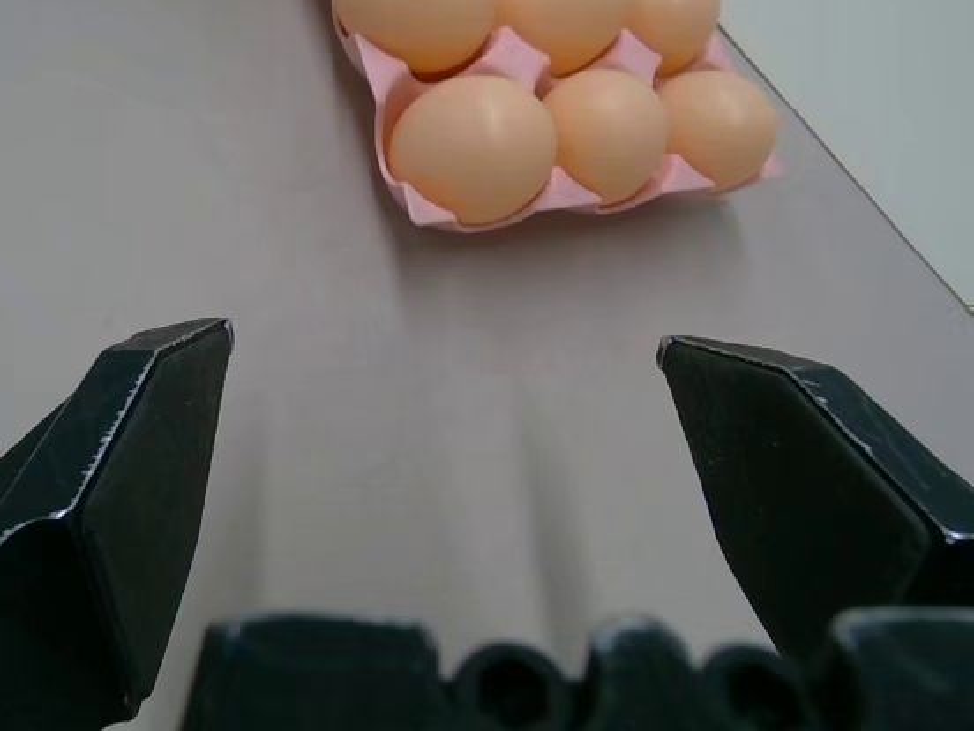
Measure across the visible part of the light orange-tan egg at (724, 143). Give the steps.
True size ≈ 3.7 cm
Opposite edges: (712, 71), (732, 186)
Size in the image = sqrt((732 - 712)^2 + (186 - 71)^2) = 117 px
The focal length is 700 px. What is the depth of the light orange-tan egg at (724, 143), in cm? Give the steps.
Distance = focal length * true size / size in the image = 700 * 3.7 / 117 = 22.1 cm
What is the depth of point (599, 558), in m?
0.177
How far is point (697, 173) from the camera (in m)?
0.212
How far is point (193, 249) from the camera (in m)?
0.181
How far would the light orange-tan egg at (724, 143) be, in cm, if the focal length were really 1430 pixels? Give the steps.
Distance = focal length * true size / size in the image = 1430 * 3.7 / 117 = 45.2 cm
